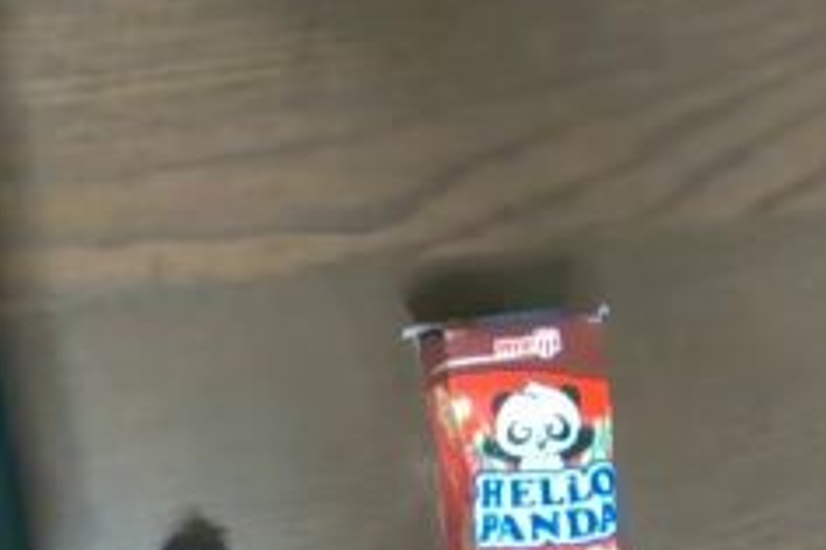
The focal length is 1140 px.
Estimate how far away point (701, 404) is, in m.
0.458
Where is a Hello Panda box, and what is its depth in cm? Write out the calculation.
Location: (509, 366)
Edges: (444, 528), (622, 506)
Span in the image = √((622 − 444)² + (528 − 506)²) = 179 px
Physical span ≈ 6.3 cm
Distance = focal length × physical span / span in the image = 1140 × 6.3 / 179 = 40.1 cm
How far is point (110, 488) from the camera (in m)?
0.426
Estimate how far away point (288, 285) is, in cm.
44.0
